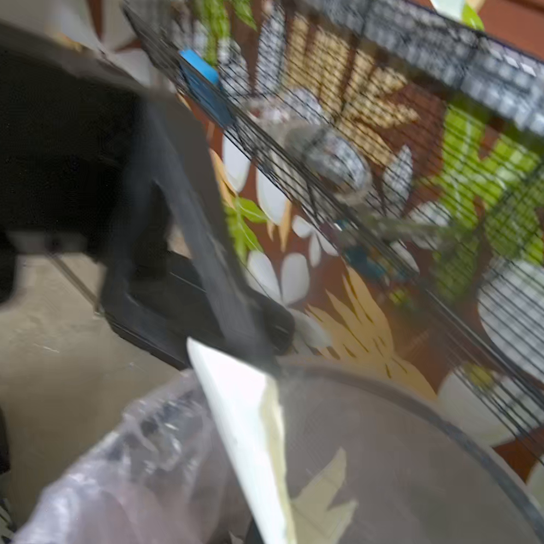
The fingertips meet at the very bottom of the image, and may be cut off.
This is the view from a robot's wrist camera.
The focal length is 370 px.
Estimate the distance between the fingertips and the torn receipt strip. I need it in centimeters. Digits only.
1.4

